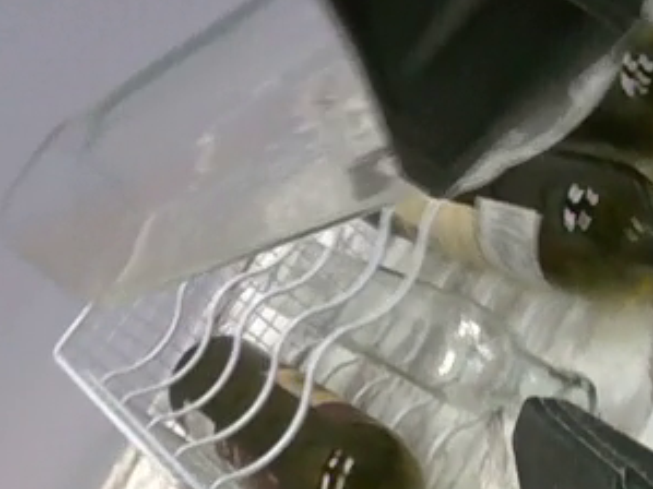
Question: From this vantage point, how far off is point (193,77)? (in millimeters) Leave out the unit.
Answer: 257

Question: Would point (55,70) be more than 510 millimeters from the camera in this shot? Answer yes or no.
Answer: yes

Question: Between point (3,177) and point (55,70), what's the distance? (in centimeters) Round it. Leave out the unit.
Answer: 9

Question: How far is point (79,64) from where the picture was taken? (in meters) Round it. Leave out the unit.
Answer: 0.75

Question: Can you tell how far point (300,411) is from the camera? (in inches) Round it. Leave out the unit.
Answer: 19

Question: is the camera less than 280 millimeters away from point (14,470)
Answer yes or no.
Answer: no

